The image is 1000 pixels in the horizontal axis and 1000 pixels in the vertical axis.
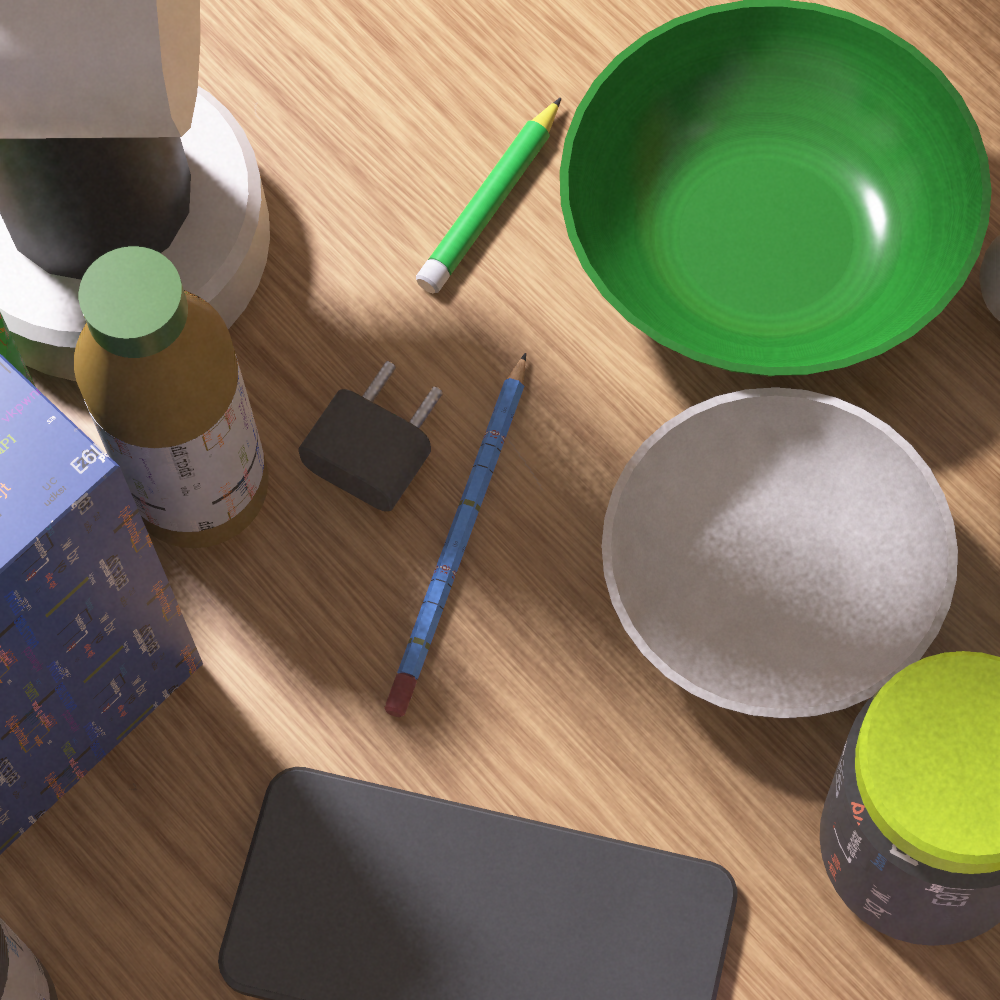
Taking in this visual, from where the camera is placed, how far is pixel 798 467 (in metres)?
0.833

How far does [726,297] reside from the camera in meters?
0.865

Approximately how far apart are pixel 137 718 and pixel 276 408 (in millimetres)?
121

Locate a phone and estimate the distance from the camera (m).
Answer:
(462,904), 0.781 m

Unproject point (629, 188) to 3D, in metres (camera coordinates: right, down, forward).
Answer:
(0.046, -0.110, 0.872)

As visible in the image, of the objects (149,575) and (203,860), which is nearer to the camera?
(149,575)

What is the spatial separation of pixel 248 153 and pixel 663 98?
0.148 m

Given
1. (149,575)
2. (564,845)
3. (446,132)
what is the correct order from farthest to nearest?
1. (446,132)
2. (564,845)
3. (149,575)

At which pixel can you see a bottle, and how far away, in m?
(169, 400), 0.742 m

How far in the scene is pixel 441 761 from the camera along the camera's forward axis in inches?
31.80

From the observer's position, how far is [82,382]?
75.1cm

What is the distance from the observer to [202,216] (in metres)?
0.848

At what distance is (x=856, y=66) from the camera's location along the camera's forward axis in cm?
87.2

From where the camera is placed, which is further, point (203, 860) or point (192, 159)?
point (192, 159)

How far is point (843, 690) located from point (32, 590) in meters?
0.266

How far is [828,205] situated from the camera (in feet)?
2.882

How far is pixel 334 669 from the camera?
82.1 centimetres

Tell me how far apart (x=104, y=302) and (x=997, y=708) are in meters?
0.282

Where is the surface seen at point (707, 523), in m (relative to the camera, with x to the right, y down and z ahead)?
(0.070, 0.008, 0.833)
